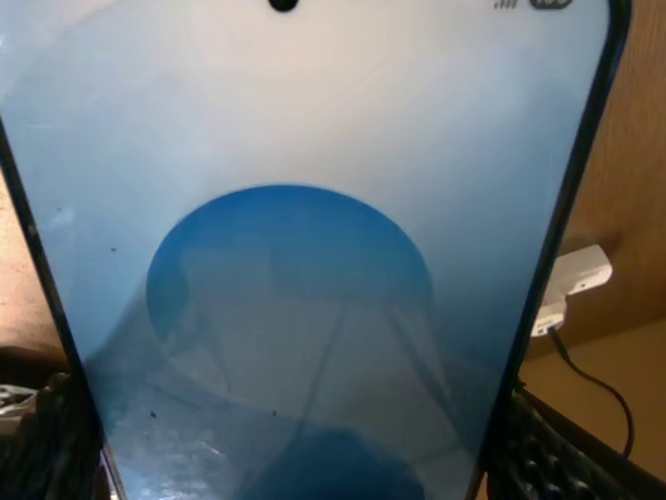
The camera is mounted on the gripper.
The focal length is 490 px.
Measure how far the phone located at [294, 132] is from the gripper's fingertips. around 5.7 cm
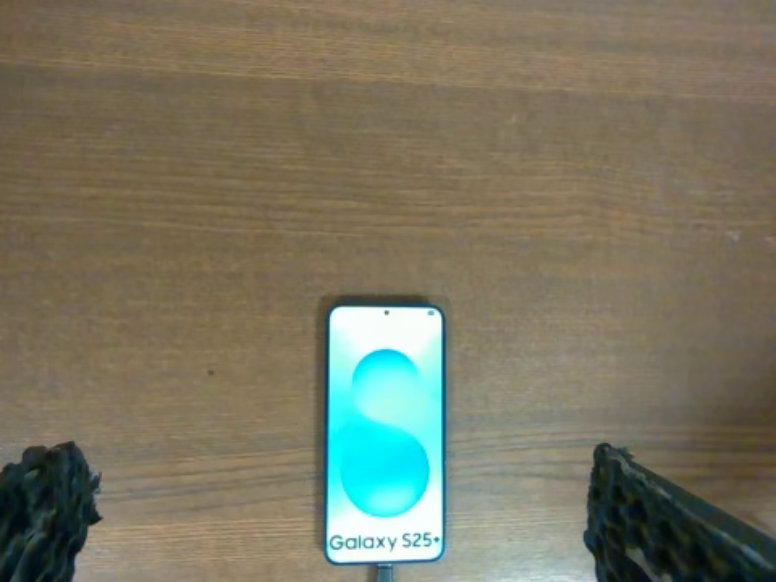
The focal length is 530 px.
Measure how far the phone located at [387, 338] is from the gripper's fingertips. around 23.7 cm
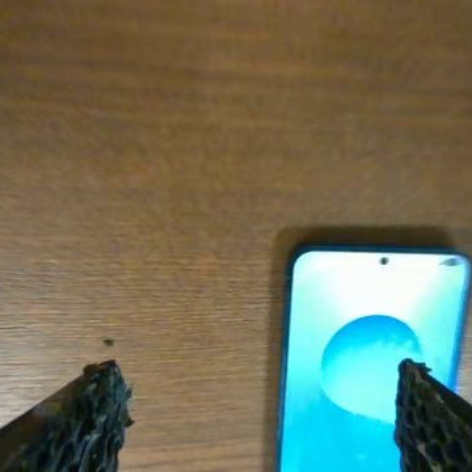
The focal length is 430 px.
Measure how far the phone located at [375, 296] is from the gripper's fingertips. around 8.8 cm
